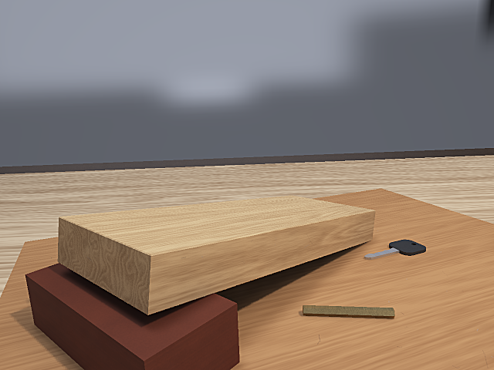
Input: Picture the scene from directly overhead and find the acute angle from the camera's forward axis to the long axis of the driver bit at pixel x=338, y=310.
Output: 83 degrees.
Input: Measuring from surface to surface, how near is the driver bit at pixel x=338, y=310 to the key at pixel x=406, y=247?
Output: 7.8 cm.
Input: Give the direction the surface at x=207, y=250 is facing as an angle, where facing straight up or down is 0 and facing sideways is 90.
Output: 90 degrees.
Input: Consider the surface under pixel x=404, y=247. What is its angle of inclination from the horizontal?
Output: 2 degrees.
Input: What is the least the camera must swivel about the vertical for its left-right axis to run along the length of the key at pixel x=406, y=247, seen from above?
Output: 24 degrees.
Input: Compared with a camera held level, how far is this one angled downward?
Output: 14 degrees.
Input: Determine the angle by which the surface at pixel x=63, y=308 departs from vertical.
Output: 1 degree.
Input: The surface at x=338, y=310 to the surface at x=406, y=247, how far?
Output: 12.2 cm.
